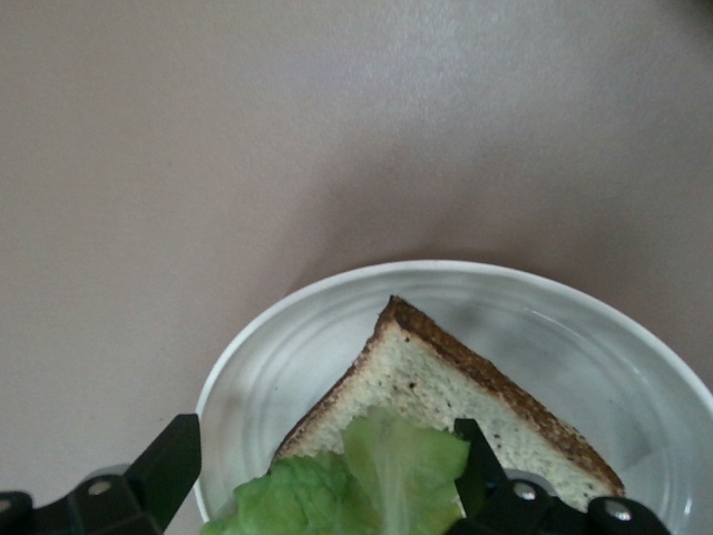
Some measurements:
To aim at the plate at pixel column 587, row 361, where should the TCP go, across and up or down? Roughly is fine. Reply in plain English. About 94 mm to the right and 27 mm up.
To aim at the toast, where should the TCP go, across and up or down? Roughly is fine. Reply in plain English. About 29 mm to the right and 28 mm up.
